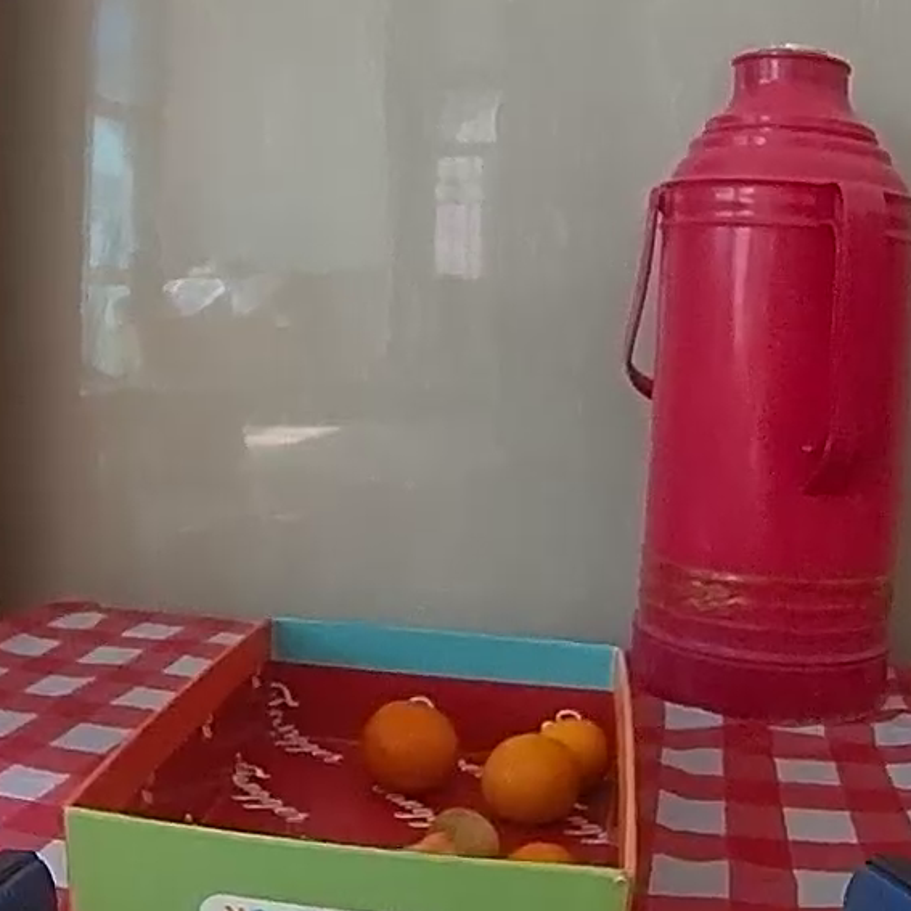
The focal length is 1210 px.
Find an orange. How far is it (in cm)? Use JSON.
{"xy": [531, 780], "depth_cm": 47.7}
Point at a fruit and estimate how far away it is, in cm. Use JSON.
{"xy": [405, 743], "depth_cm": 50.2}
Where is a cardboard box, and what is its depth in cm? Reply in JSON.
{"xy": [192, 895], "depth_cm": 33.4}
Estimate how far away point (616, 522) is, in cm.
78.7
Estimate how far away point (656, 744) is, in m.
0.587
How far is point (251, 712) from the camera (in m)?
0.539
